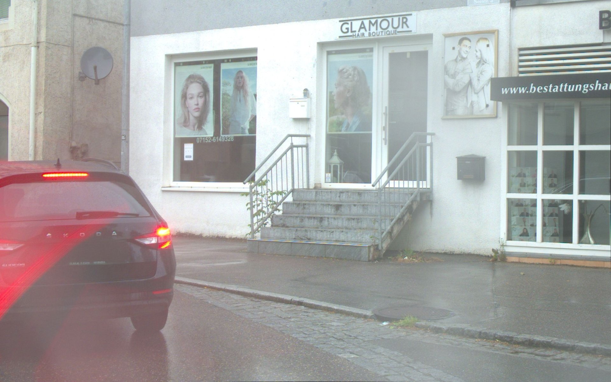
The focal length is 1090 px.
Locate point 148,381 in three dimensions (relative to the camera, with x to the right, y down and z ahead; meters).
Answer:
(-1.15, 1.44, 8.13)

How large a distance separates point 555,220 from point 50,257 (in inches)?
363

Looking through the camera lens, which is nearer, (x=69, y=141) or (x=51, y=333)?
(x=51, y=333)

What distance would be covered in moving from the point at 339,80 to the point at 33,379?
10.6 metres

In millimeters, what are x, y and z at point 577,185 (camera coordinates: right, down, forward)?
(4434, -27, 17630)

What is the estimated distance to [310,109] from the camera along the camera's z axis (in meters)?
17.7

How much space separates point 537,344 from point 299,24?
10.0 m

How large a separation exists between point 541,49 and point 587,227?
2709mm

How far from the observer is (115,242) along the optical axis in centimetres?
829

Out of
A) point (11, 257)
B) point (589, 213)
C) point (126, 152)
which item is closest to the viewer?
point (11, 257)

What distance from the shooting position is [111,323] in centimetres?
833

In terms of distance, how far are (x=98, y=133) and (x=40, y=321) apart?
15.1m

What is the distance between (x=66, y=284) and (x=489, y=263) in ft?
27.8

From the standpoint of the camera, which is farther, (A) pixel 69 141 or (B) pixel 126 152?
(B) pixel 126 152

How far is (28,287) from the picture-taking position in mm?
8098

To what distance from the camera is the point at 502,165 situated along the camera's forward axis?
15.8 metres

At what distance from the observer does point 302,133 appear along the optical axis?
705 inches

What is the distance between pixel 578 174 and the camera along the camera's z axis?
17706 mm

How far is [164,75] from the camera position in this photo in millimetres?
19753

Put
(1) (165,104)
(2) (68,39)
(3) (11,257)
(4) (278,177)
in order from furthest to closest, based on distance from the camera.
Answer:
1. (2) (68,39)
2. (1) (165,104)
3. (4) (278,177)
4. (3) (11,257)

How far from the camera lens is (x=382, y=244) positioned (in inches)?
595

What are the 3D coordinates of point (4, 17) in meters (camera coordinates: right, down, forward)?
(-6.32, -3.56, 23.04)

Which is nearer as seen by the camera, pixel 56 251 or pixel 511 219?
pixel 56 251
